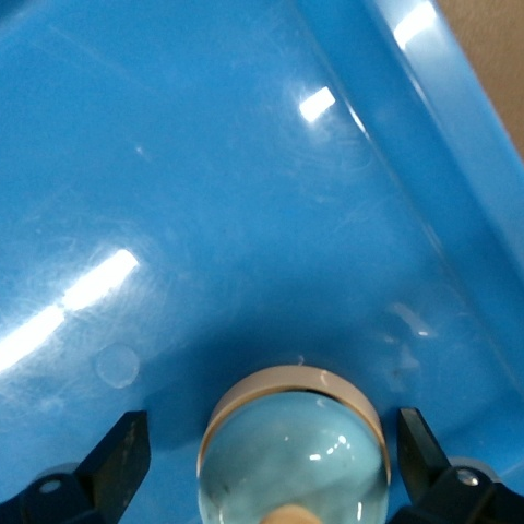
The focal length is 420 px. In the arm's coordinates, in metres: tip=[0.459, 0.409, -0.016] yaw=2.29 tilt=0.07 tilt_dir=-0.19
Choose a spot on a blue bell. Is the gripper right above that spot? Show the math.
Blue bell: at (296, 460)
Spot straight below the gripper: (272, 417)
Gap right in the picture ≈ 0.012 m
Gap up in the picture ≈ 0.011 m (measured in the arm's xy plane; from this camera angle, the point appears below the landing spot)
Picture right, in the arm's axes = (cos(yaw), sin(yaw)) = (cos(2.29), sin(2.29)) = (-0.659, 0.752)
Picture up, in the arm's axes = (-sin(yaw), cos(yaw)) = (-0.752, -0.659)
Move = gap right × picture right + gap up × picture up = 0.012 × (-0.659, 0.752) + 0.011 × (-0.752, -0.659) = (-0.016, 0.002) m
New position = tip + move = (0.459, 0.409) + (-0.016, 0.002) = (0.443, 0.411) m
Length of the move = √((-0.016)² + 0.002²) = 0.016 m
Lined up (within 0.02 m)? 0.016 < 0.02, so yes
